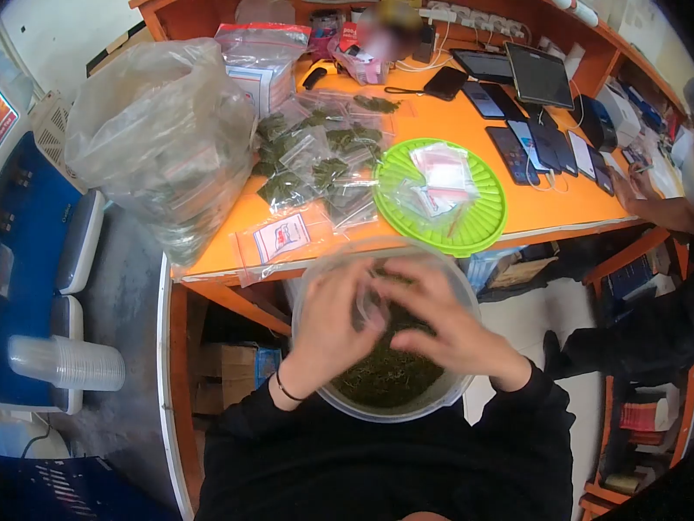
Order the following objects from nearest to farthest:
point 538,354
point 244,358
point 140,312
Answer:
point 140,312, point 244,358, point 538,354

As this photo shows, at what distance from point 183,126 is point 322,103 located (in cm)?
34.2

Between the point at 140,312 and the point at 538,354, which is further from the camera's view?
the point at 538,354

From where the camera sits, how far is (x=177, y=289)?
0.435 meters

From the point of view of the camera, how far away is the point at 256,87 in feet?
1.350

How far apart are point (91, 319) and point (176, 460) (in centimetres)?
35.0

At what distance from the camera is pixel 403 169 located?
45.5 centimetres

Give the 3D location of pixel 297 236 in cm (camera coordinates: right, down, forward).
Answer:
(-7.6, -3.7, 40.3)

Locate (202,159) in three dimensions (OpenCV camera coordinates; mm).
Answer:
(-180, -128, 284)

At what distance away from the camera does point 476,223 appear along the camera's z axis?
40.8 centimetres

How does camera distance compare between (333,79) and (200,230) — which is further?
(333,79)

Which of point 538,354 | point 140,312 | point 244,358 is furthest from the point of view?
point 538,354

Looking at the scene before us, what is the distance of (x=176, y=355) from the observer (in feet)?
1.295

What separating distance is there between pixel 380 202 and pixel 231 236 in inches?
9.89

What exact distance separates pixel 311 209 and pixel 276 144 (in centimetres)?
15.0

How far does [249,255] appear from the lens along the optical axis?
0.401 meters

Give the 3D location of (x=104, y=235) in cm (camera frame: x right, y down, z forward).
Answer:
(-57.5, -5.9, 44.0)

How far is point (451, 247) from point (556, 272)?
41.32 inches

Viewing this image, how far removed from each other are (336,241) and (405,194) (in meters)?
0.141

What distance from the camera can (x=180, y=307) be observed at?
43.3cm

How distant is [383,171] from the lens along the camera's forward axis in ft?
1.462

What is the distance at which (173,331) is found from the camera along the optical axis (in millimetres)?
402

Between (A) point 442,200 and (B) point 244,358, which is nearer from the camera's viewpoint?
(A) point 442,200
